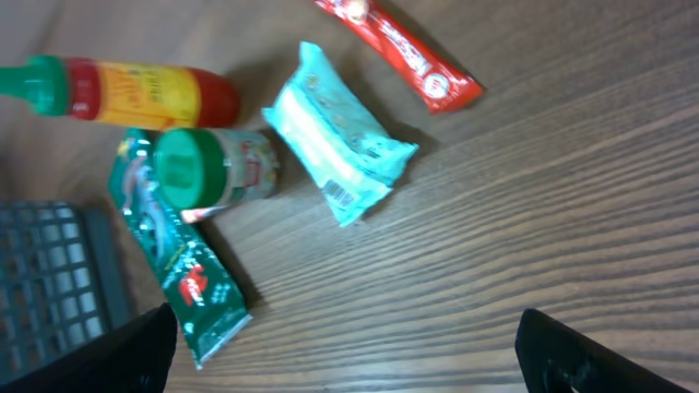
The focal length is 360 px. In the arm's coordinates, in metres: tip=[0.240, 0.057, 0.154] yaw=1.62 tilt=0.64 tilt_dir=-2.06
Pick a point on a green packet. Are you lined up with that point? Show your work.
Green packet: pixel (200, 288)
Going straight down, the gripper lands at: (483, 224)
Offset right in the picture ≈ -0.295 m
Offset up in the picture ≈ -0.106 m
Picture right, in the arm's axes = (cos(yaw), sin(yaw)) = (cos(1.62), sin(1.62)) = (-0.049, 0.999)
Picture up, in the arm's axes = (-sin(yaw), cos(yaw)) = (-0.999, -0.049)
Move = offset right × picture right + offset up × picture up = -0.295 × (-0.049, 0.999) + (-0.106) × (-0.999, -0.049) = (0.120, -0.290) m
New position = tip + move = (0.240, 0.057) + (0.120, -0.290) = (0.360, -0.233) m
Length of the move = √(0.120² + (-0.290)²) = 0.314 m
Lined up (within 0.02 m)? 0.314 ≥ 0.02, so no
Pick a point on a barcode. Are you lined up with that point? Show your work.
Barcode: pixel (333, 190)
Going straight down, the gripper lands at: (483, 224)
Offset right in the picture ≈ -0.098 m
Offset up in the picture ≈ 0.019 m
Picture right, in the arm's axes = (cos(yaw), sin(yaw)) = (cos(1.62), sin(1.62)) = (-0.049, 0.999)
Picture up, in the arm's axes = (-sin(yaw), cos(yaw)) = (-0.999, -0.049)
Move = offset right × picture right + offset up × picture up = -0.098 × (-0.049, 0.999) + 0.019 × (-0.999, -0.049) = (-0.014, -0.099) m
New position = tip + move = (0.240, 0.057) + (-0.014, -0.099) = (0.226, -0.042) m
Length of the move = √((-0.014)² + (-0.099)²) = 0.100 m
Lined up (within 0.02 m)? 0.100 ≥ 0.02, so no
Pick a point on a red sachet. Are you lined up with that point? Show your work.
Red sachet: pixel (448, 88)
Going straight down, the gripper lands at: (483, 224)
Offset right in the picture ≈ -0.023 m
Offset up in the picture ≈ 0.087 m
Picture right, in the arm's axes = (cos(yaw), sin(yaw)) = (cos(1.62), sin(1.62)) = (-0.049, 0.999)
Picture up, in the arm's axes = (-sin(yaw), cos(yaw)) = (-0.999, -0.049)
Move = offset right × picture right + offset up × picture up = -0.023 × (-0.049, 0.999) + 0.087 × (-0.999, -0.049) = (-0.086, -0.027) m
New position = tip + move = (0.240, 0.057) + (-0.086, -0.027) = (0.154, 0.030) m
Length of the move = √((-0.086)² + (-0.027)²) = 0.090 m
Lined up (within 0.02 m)? 0.090 ≥ 0.02, so no
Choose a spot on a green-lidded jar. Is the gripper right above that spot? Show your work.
Green-lidded jar: pixel (216, 165)
Going straight down, the gripper lands at: (483, 224)
Offset right in the picture ≈ -0.178 m
Offset up in the picture ≈ 0.037 m
Picture right, in the arm's axes = (cos(yaw), sin(yaw)) = (cos(1.62), sin(1.62)) = (-0.049, 0.999)
Picture up, in the arm's axes = (-sin(yaw), cos(yaw)) = (-0.999, -0.049)
Move = offset right × picture right + offset up × picture up = -0.178 × (-0.049, 0.999) + 0.037 × (-0.999, -0.049) = (-0.028, -0.180) m
New position = tip + move = (0.240, 0.057) + (-0.028, -0.180) = (0.212, -0.123) m
Length of the move = √((-0.028)² + (-0.180)²) = 0.182 m
Lined up (within 0.02 m)? 0.182 ≥ 0.02, so no
